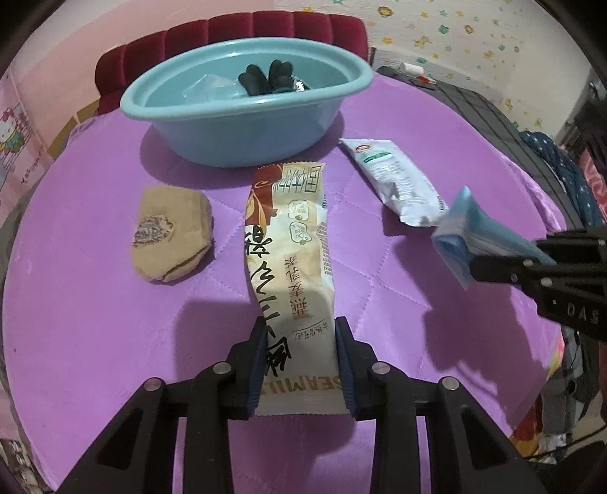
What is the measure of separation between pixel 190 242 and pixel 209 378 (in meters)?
0.09

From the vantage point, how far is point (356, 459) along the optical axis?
107 mm

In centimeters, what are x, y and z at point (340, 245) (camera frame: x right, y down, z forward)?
(2.9, -0.1, 18.3)

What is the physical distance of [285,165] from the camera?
5.84 inches

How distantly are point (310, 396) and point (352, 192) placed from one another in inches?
6.84

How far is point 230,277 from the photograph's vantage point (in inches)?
6.43

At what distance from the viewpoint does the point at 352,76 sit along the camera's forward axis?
196 mm

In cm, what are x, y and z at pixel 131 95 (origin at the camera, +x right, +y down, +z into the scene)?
(-17.6, -16.1, 15.6)

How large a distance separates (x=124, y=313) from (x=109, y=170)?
19.7 centimetres

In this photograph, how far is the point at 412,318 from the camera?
0.516 ft

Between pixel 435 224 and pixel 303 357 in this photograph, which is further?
pixel 435 224

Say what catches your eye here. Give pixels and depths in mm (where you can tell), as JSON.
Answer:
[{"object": "long cream snack packet", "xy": [292, 259], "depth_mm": 123}, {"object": "tan sock", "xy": [170, 232], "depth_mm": 134}, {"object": "white-green packet", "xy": [395, 178], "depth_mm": 195}, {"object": "purple quilted table", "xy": [93, 324]}, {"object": "teal basin", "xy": [246, 105], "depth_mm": 117}]

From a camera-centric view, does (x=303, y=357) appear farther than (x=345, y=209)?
No

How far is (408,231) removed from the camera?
194mm

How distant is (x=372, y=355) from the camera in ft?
0.27

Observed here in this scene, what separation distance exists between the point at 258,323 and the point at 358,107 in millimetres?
325

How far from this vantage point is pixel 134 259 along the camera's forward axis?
13.3 cm

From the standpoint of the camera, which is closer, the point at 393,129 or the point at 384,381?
the point at 384,381
